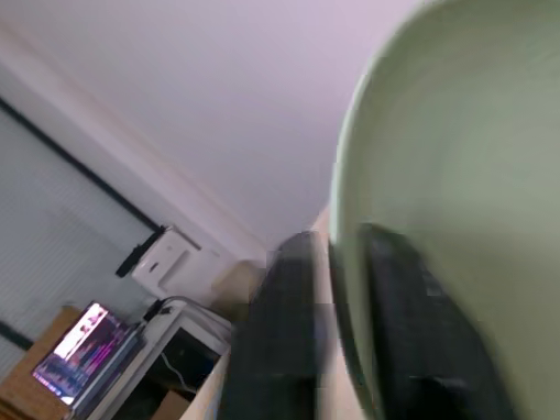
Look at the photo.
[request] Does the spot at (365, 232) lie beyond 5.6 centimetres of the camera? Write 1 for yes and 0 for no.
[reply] 1
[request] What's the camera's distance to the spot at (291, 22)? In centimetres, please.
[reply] 83.4 centimetres
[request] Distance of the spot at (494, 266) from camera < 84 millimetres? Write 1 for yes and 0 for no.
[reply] 0
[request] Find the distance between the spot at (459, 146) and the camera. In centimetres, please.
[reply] 12.8 centimetres
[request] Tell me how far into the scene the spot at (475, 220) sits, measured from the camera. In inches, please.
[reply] 4.8 inches
